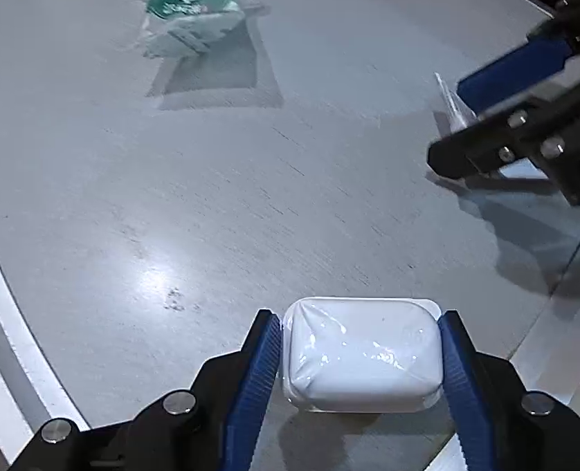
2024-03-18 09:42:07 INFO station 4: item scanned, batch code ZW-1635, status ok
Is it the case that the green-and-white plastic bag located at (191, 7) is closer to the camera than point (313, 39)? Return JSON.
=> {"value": true}
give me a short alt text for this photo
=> robot gripper with a shiny white item between its blue-padded fingers above a grey surface.
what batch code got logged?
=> ZW-1635
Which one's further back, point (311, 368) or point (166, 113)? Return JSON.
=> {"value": "point (166, 113)"}
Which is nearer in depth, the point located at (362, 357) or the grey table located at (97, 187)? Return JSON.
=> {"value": "point located at (362, 357)"}
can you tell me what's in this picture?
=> a gripper with dark blue pads has a shiny white rounded block between its fingers over a grey surface, with a green and clear plastic packet at the top and part of another gripper on the right.
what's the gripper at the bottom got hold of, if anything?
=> it has a glossy white rounded block between its two fingers.
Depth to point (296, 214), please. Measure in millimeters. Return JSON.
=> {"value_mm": 163}
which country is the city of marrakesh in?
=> marrakesh is in morocco.
